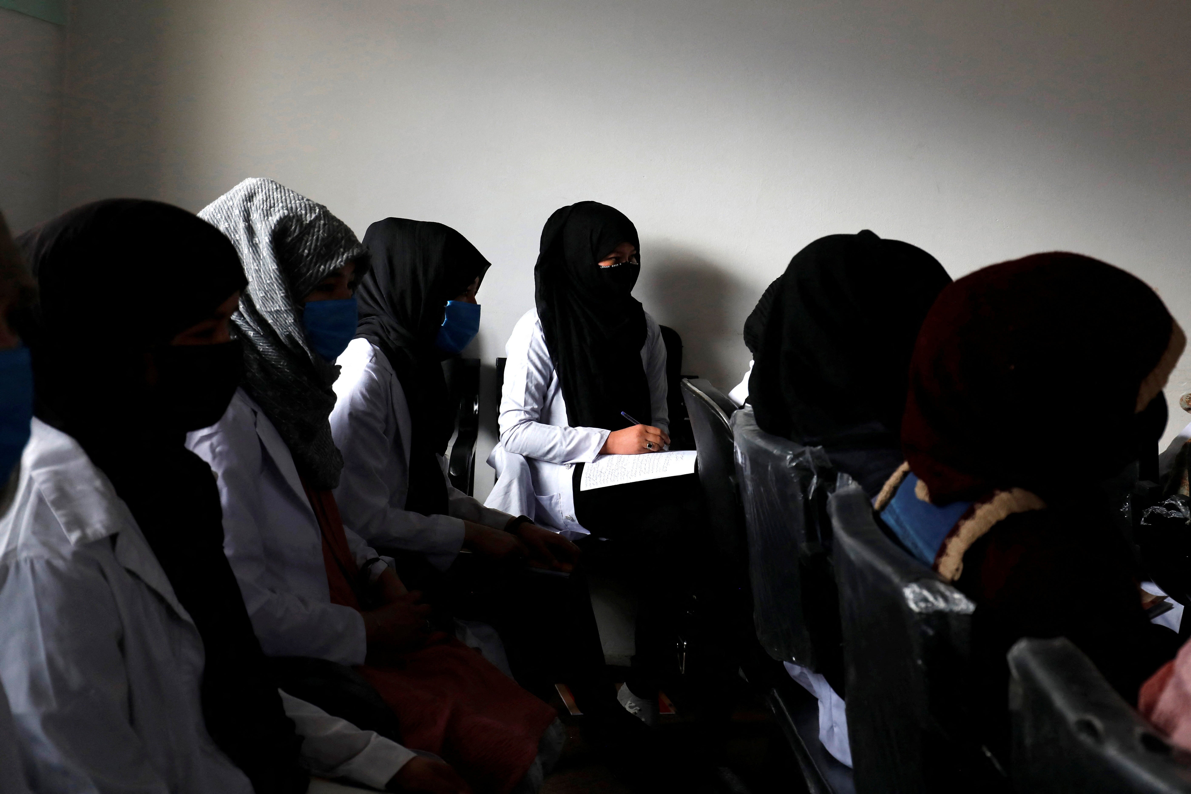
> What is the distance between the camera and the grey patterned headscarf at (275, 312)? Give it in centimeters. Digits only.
187.9
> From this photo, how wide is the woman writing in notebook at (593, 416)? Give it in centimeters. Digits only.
42.2
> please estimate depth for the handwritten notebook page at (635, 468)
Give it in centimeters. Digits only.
265.1
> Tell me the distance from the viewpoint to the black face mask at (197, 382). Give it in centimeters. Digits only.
151.9
